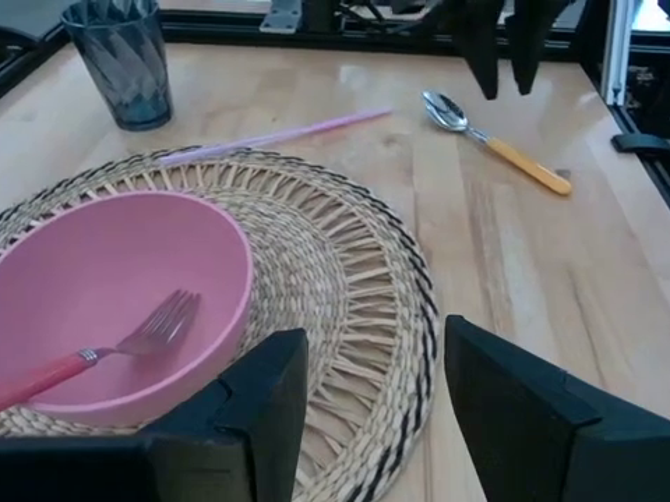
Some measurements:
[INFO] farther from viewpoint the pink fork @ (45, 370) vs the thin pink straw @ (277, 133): The thin pink straw
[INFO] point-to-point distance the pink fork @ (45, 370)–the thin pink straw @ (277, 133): 33.0 centimeters
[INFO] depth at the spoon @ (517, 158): 44.0 centimeters
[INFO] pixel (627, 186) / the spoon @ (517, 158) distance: 10.3 centimeters
